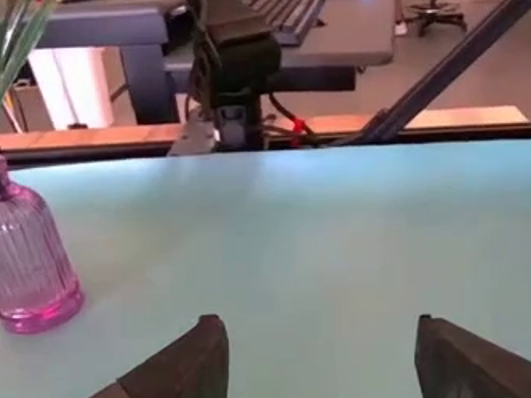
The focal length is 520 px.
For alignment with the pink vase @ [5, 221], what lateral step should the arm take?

201 millimetres left, roughly.

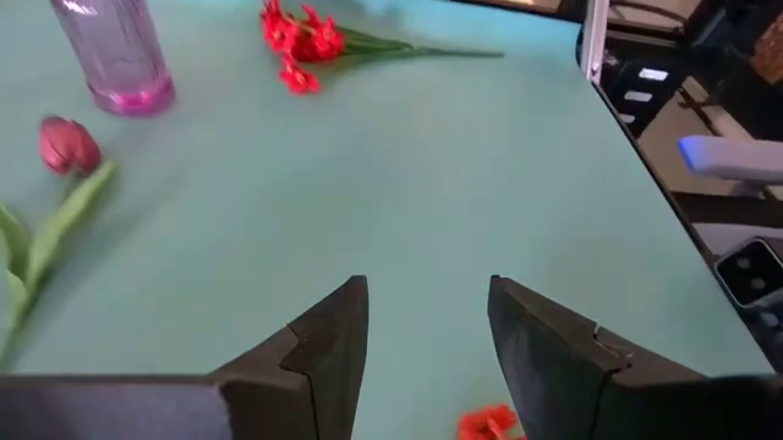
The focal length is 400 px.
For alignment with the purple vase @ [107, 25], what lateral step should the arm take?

224 millimetres left, roughly.

